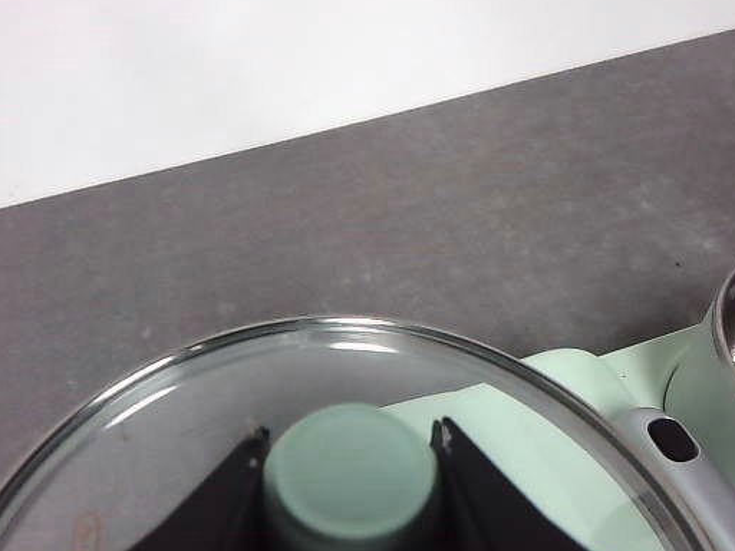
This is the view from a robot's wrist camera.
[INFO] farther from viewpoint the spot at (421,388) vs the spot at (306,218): the spot at (306,218)
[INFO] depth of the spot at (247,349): 0.18 metres
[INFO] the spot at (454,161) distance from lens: 0.65 metres
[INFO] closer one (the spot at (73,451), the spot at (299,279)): the spot at (73,451)
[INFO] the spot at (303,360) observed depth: 0.18 metres
